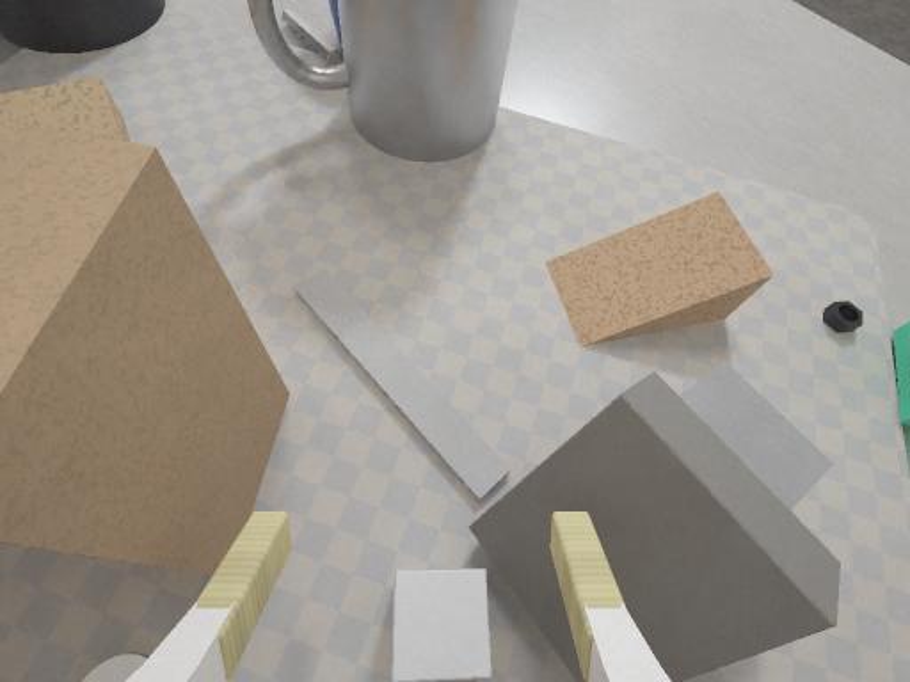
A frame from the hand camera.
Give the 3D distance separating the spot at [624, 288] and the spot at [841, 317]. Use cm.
10.0
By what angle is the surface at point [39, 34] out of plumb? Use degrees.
0
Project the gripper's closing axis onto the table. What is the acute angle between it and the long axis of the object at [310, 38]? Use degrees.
49
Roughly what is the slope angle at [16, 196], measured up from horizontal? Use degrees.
0
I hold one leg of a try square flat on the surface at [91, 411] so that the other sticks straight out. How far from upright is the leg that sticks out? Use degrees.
90
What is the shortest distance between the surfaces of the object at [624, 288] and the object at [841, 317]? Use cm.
4.7
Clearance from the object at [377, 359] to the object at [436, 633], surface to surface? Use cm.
2.3
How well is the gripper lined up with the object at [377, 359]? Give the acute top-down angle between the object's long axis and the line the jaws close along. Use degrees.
48
